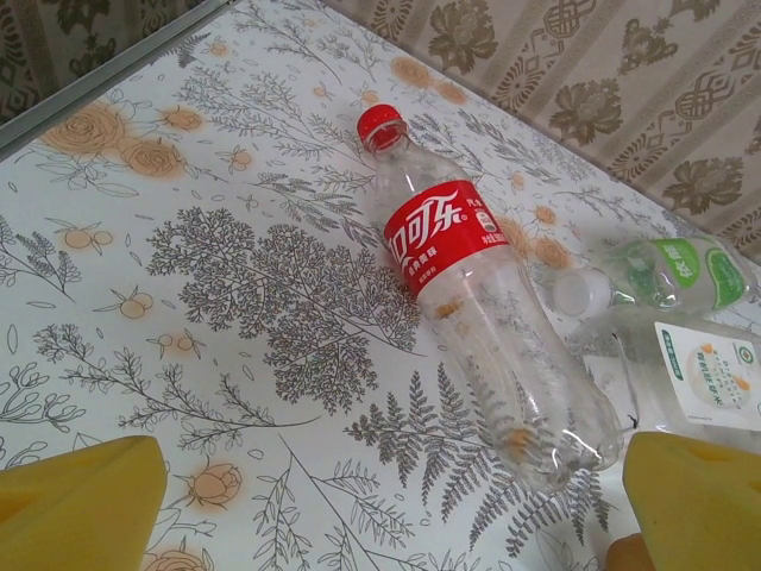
Q1. Does the Coca-Cola bottle near (553, 425) measure less than 8 centimeters from side to side?
a. Yes
b. No
A1. a

Q2. Report the longest visible dimension of the Coca-Cola bottle near (553, 425).
a. 42.0 centimeters
b. 23.6 centimeters
A2. b

Q3. Between the red cap near (382, 113) and the Coca-Cola bottle near (553, 425), what's the distance?
a. 39.9 centimeters
b. 5.6 centimeters
c. 20.7 centimeters
d. 10.8 centimeters
A3. c

Q4. Tell me how far into the scene the Coca-Cola bottle near (553, 425) sits, measured from the camera.
a. 21.9 centimeters
b. 37.2 centimeters
c. 12.8 centimeters
d. 7.5 centimeters
A4. a

